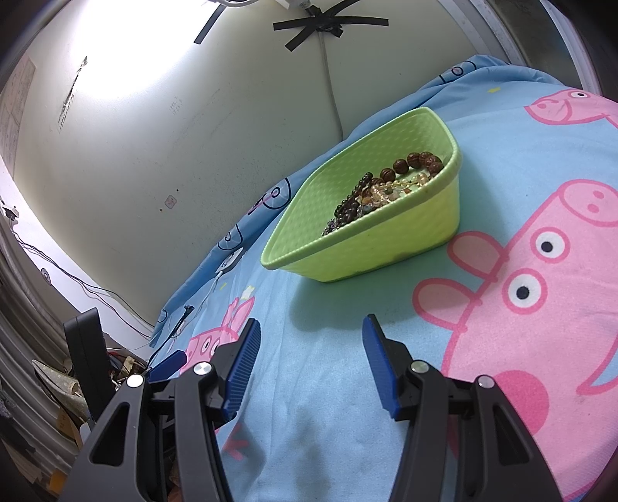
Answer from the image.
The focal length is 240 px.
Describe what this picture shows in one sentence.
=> A black gripper with blue finger pads is in front of a light green basket holding strings of beads, which sits on a blue cloth printed with pink cartoon pigs.
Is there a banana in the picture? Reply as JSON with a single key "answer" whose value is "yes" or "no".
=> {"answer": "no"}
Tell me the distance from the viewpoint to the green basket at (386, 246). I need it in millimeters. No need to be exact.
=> 142 mm
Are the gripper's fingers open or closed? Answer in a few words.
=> They are open
